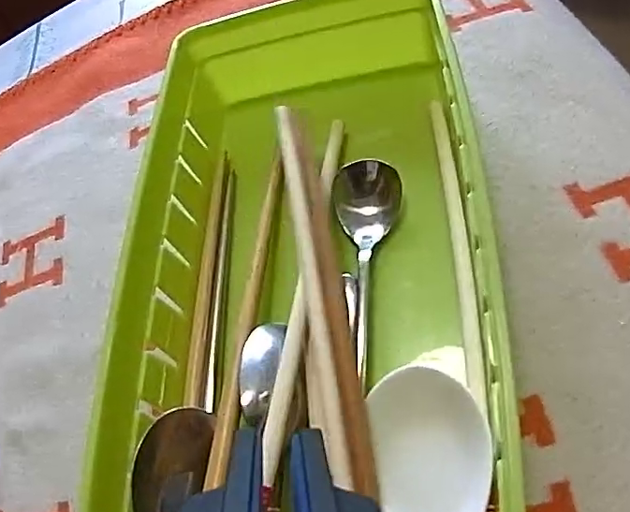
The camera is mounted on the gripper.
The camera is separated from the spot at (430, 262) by 199 millimetres.
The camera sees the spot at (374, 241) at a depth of 204 millimetres.
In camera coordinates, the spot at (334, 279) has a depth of 186 millimetres.
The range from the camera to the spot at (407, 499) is 150 millimetres.
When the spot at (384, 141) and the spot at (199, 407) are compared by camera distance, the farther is the spot at (384, 141).
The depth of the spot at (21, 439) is 214 millimetres.
